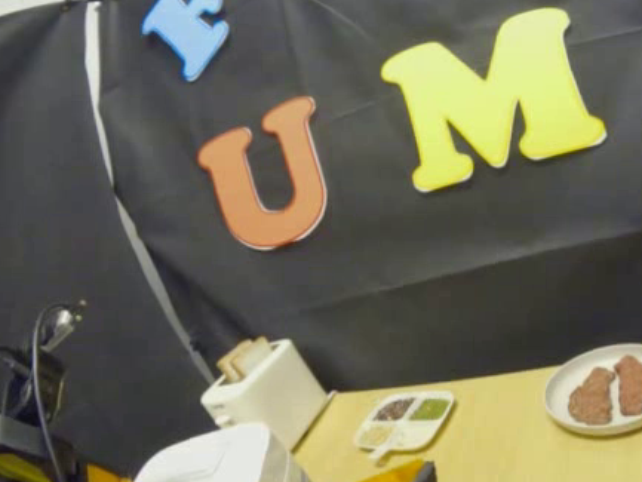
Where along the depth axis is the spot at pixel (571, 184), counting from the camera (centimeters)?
Approx. 71.9 centimeters.
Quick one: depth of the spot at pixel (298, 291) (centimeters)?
Approx. 102.9 centimeters.
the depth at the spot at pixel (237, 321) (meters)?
Approx. 1.118 meters.
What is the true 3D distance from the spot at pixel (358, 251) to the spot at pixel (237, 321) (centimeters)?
Approx. 37.3 centimeters.
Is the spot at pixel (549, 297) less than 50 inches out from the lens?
Yes.
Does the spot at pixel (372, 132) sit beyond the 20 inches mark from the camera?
Yes.
